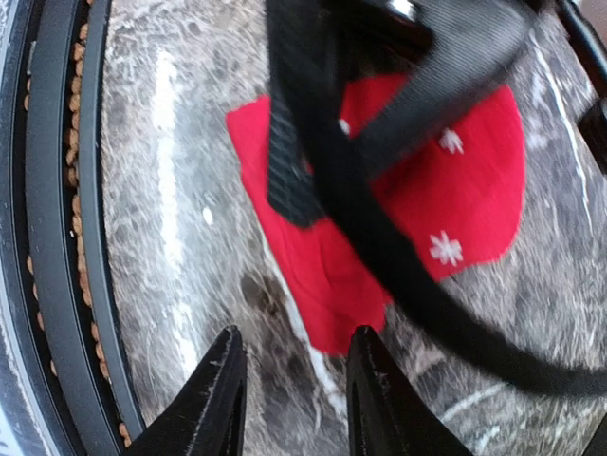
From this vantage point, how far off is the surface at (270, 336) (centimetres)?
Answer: about 11.8 cm
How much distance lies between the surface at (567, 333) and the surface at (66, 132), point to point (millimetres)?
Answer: about 272 mm
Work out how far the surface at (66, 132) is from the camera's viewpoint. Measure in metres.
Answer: about 0.108 m
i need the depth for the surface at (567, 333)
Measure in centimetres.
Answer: about 13.4 cm
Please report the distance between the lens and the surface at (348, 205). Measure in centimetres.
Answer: about 8.6 cm
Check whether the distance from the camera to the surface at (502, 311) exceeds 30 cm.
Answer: no
